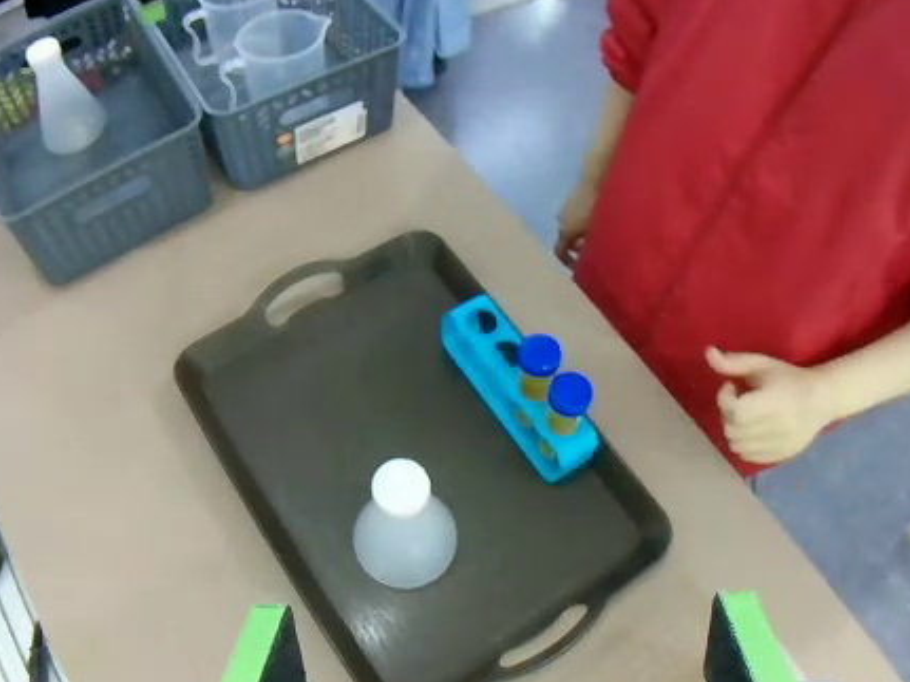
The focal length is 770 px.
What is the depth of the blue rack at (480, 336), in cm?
66.6
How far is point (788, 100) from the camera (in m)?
0.53
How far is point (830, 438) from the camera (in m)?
1.74
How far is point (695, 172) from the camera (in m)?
0.61
